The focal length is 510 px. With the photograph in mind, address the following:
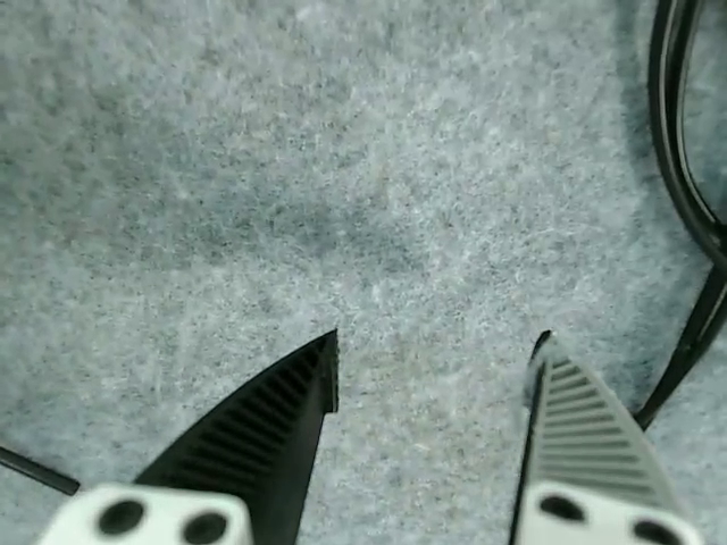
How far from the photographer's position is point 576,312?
0.513 feet

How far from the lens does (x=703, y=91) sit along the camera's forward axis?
12.6 centimetres

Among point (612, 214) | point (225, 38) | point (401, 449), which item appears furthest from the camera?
point (401, 449)

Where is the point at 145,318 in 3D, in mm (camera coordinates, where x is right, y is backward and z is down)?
(-66, -158, 14)

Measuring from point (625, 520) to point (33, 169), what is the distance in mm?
153

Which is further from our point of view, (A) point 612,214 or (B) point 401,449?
(B) point 401,449

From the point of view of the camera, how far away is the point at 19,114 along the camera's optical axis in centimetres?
13.0

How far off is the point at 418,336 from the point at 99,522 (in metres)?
0.106

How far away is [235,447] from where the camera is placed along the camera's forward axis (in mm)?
90

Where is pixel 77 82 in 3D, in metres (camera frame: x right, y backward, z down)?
(-0.070, -0.126, -0.047)

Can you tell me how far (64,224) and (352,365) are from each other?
0.094 meters

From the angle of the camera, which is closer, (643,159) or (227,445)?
(227,445)

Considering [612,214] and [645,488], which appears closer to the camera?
[645,488]

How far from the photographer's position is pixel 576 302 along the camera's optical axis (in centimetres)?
15.5

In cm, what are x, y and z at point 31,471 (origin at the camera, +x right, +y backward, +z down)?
(-11.7, -18.1, 7.0)

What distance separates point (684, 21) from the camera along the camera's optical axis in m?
0.117

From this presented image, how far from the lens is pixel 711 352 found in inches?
6.43

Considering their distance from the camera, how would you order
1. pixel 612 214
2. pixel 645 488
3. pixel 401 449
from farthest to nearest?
pixel 401 449
pixel 612 214
pixel 645 488

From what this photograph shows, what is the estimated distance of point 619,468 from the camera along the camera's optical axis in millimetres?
82

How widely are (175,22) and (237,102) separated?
0.072ft

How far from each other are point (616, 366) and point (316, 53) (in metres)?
0.131

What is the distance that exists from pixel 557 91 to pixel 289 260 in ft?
0.273

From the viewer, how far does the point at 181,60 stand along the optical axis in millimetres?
124
